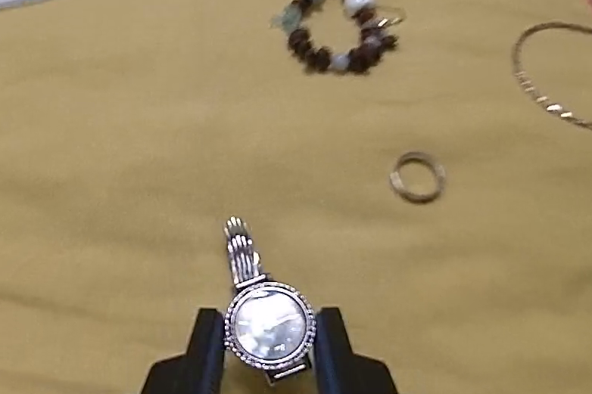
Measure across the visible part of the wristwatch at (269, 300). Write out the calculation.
True span ≈ 1.9 cm
Opposite edges: (232, 300), (306, 300)
Span in the image = 306 - 232 = 74 px
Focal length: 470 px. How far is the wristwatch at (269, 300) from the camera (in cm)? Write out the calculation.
Depth = focal length × true span / span in the image = 470 × 1.9 / 74 = 12.1 cm
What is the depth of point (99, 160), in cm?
18.2
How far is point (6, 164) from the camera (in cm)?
18.3
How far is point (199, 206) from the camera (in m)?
0.17
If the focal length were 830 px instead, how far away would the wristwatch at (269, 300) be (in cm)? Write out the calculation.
Depth = focal length × true span / span in the image = 830 × 1.9 / 74 = 21.3 cm
